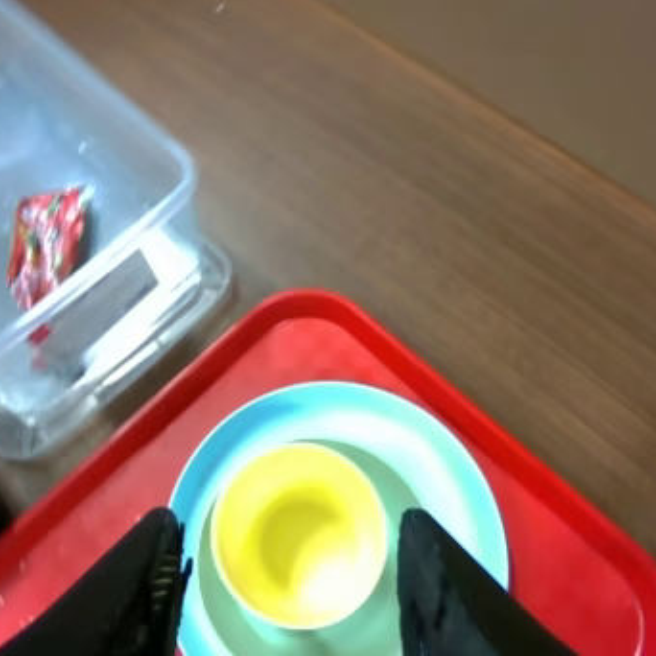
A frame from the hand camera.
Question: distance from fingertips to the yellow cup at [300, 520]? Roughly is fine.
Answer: approximately 26 cm

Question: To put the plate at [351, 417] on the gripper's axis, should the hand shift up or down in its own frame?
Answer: down

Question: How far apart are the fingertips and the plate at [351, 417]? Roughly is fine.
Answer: approximately 28 cm

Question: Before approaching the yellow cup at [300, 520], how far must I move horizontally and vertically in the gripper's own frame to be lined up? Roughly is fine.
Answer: right by 1 cm, then down by 18 cm

